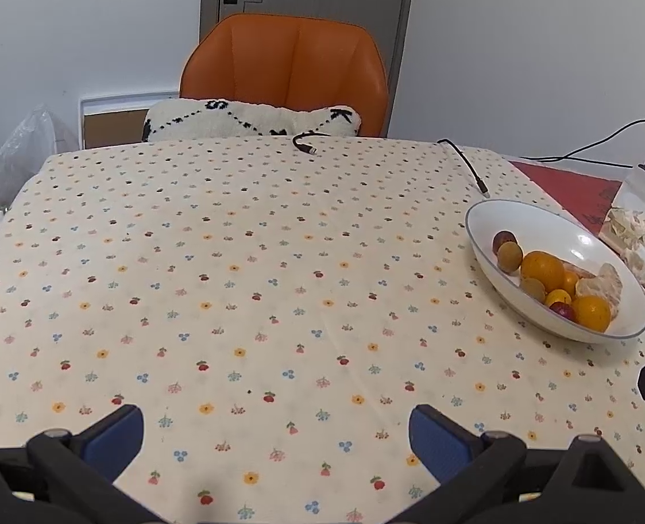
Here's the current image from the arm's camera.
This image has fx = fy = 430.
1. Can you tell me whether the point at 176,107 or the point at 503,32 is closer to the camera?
point at 176,107
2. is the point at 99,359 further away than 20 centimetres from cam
Yes
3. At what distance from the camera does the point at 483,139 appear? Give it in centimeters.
138.8
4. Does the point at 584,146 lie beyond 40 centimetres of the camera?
Yes
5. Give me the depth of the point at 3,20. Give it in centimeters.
111.8
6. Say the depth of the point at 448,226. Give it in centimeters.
44.9
